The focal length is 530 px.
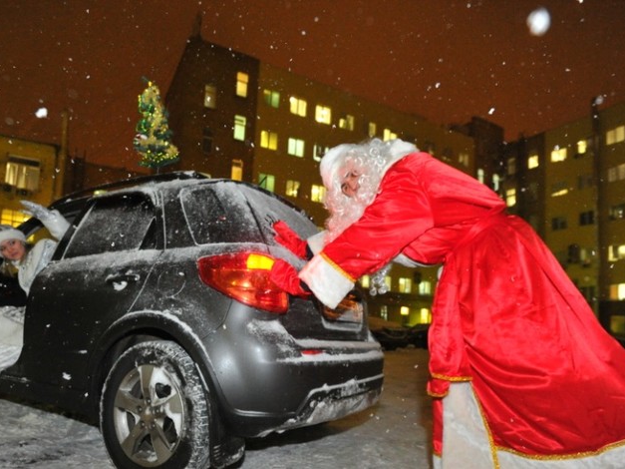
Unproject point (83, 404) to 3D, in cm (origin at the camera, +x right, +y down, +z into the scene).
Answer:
(-145, 107, 321)

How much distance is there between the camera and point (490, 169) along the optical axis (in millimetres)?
52306

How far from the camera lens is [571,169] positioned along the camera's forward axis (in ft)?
150

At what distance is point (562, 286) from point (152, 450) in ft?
7.48

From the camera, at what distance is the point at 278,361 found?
2651mm

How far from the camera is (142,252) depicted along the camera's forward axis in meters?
3.19

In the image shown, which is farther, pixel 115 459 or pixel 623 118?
pixel 623 118

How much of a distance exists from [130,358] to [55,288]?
988mm

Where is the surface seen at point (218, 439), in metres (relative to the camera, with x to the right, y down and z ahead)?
(-0.49, 1.06, 2.70)

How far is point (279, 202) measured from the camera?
372 cm

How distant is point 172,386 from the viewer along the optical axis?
280 centimetres

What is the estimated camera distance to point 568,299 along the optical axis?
6.79 ft

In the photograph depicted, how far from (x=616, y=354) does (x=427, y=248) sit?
2.54 ft

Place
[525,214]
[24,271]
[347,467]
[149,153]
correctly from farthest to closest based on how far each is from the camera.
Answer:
1. [525,214]
2. [149,153]
3. [24,271]
4. [347,467]

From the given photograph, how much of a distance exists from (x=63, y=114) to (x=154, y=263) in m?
26.4

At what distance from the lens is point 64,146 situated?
84.4 feet

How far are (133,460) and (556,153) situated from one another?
50299mm

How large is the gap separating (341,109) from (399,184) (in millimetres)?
38113

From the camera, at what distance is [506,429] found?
205 centimetres

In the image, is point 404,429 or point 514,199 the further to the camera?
point 514,199

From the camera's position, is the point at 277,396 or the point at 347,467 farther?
the point at 347,467

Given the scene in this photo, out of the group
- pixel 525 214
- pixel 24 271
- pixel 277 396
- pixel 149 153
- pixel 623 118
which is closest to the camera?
pixel 277 396

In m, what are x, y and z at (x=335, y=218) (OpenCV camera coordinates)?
(0.11, -0.08, 2.57)
